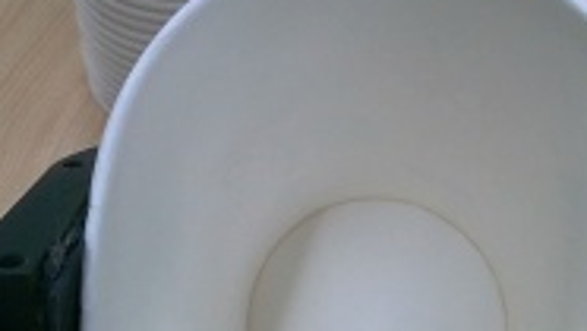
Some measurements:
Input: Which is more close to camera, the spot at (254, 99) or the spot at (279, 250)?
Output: The spot at (254, 99)
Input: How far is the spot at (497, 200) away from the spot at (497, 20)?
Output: 3.1 cm
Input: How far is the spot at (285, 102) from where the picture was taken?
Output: 9.4 cm
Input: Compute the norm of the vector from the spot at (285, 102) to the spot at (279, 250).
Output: 4.3 cm
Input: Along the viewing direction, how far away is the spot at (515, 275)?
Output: 10.6 cm
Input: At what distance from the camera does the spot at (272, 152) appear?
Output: 10.0 cm
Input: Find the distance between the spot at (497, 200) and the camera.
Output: 10.2 cm
